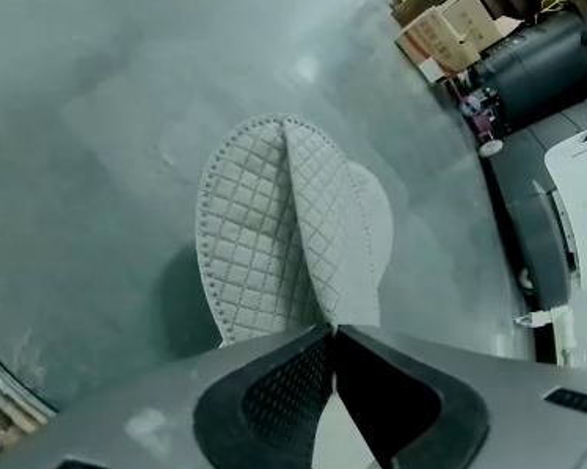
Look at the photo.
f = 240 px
Estimate the camera's range to the point seen at (278, 226). Measure in metres. 0.126
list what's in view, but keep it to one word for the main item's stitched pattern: Quilted
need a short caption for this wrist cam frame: Gripper holding a quilted pale item
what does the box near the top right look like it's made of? It looks like brown cardboard.
What is the distance between the camera and the point at (383, 225), in metres? 0.255
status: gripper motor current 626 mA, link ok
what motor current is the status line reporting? 626 mA
camera to the point at (123, 250) distance pls
Measure in metres. 0.124
